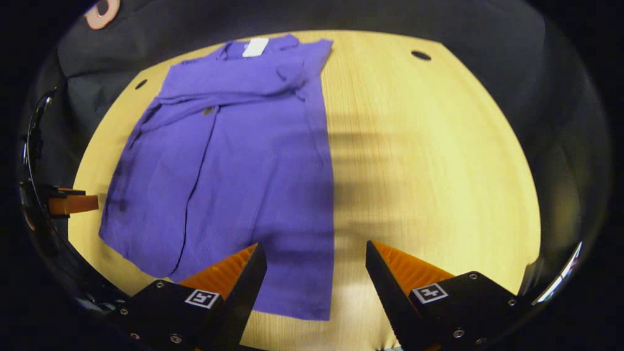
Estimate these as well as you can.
How far does point <181, 88> lie from the point of view of this shot (mm)? Tell me briefly. Looking through the camera, point <181, 88> is about 309 millimeters away.
I want to know how far point <174, 231> is from the camera. Use mm. Tell me briefly. From the viewpoint of this photo, point <174, 231> is 184 millimeters away.
Does point <374, 290> fall at a range of less than 300 millimeters from the camera? Yes
I want to know how far point <318, 266> is from the camera. Use mm. Tell me briefly. The depth of point <318, 266> is 177 millimeters.
How far back from the lens is point <284, 30> (mm)? Tell me briefly. The depth of point <284, 30> is 434 millimeters.
Check if point <306, 280> is closer to camera than point <283, 68>. Yes
dist point <174, 231> to point <283, 68> (mm)? Tell me briefly. The actual distance between point <174, 231> and point <283, 68> is close to 362 millimeters.
Estimate the true distance between point <374, 290> and point <181, 88>. Use mm. Tell me briefly. The Euclidean distance from point <374, 290> to point <181, 88> measures 495 millimeters.
